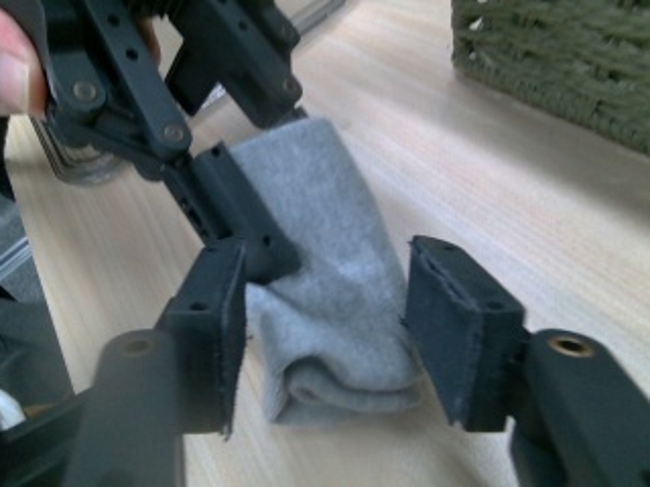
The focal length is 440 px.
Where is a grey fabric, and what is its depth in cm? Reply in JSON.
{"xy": [323, 313], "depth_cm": 11.3}
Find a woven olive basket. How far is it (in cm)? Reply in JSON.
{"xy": [612, 61], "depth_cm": 13.0}
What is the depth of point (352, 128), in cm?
19.1
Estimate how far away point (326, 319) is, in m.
0.113
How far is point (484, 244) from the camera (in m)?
0.142
